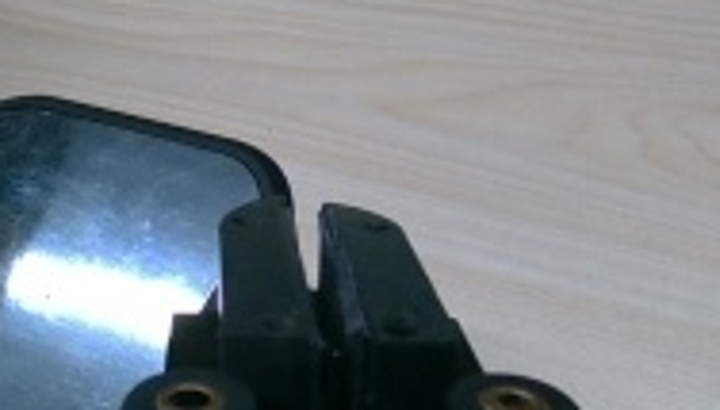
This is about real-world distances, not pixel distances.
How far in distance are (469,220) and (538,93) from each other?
2.20 inches

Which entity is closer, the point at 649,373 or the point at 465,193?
the point at 649,373

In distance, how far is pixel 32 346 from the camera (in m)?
0.098

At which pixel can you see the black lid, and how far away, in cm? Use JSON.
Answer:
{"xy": [13, 296], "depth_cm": 10.5}

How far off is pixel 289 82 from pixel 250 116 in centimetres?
2.0

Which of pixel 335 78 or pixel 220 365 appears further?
pixel 335 78

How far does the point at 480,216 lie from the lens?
241 millimetres

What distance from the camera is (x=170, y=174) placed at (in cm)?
12.2

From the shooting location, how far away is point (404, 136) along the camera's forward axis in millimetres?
263

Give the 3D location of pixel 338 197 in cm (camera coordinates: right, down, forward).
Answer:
(-0.7, -0.2, 24.9)

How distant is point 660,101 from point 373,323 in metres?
0.210

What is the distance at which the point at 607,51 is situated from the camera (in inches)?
11.13

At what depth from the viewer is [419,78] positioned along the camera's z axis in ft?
0.921

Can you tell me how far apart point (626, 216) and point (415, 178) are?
58 mm

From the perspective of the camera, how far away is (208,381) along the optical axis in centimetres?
7.2

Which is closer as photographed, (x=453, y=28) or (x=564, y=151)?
(x=564, y=151)

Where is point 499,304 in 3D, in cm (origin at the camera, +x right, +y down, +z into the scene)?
(3.5, 2.6, 22.2)

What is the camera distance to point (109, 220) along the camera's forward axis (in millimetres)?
116
